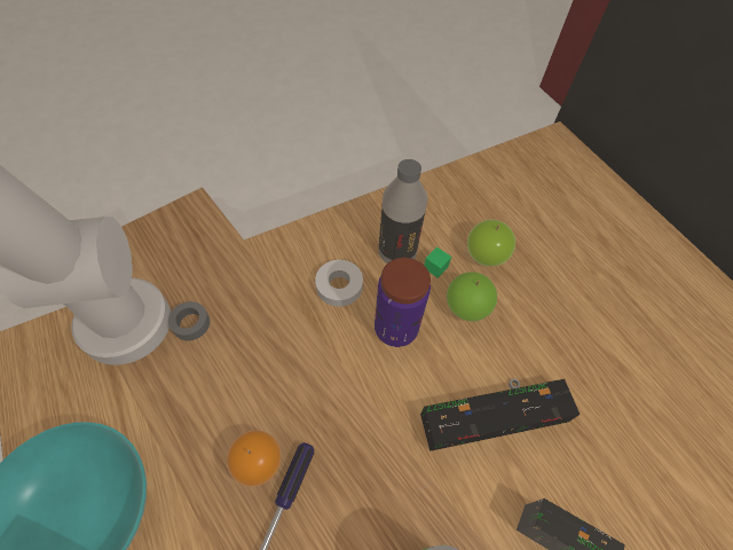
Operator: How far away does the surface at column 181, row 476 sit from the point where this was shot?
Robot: around 55.8 cm
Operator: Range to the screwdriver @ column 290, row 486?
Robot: around 53.7 cm
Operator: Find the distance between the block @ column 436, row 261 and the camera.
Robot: around 70.0 cm
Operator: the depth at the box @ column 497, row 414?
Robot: around 57.2 cm
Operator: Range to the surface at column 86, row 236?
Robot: around 48.7 cm
